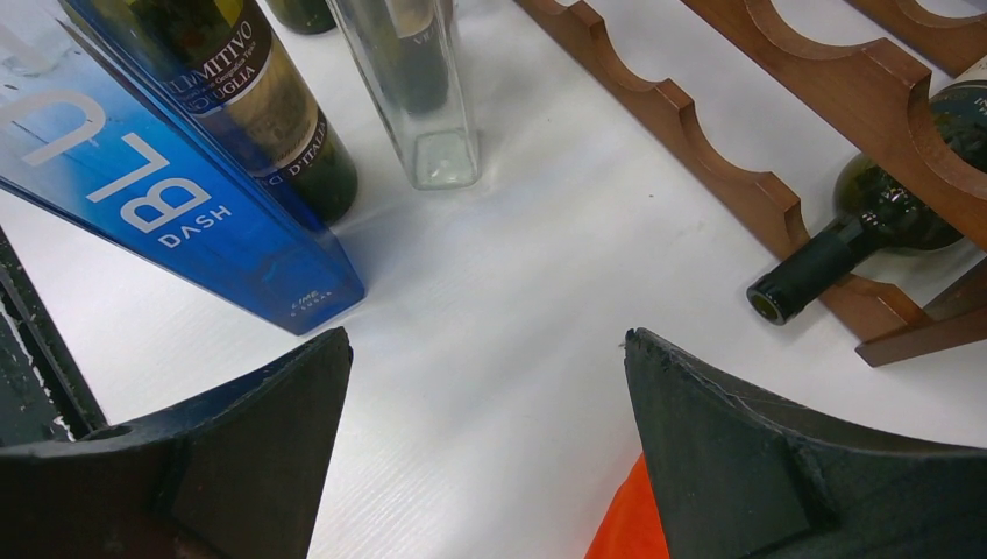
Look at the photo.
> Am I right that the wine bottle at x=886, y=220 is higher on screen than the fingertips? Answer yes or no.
Yes.
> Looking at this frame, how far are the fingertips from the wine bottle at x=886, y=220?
Measured from the fingertips, the wine bottle at x=886, y=220 is 0.278 m away.
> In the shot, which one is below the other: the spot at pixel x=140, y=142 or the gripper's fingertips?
The gripper's fingertips appear below the spot at pixel x=140, y=142 in the shot.
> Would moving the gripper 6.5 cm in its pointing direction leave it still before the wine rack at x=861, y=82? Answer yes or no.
yes
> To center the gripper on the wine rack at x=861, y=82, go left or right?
The lateral correction needed for the wine rack at x=861, y=82 is to the right.
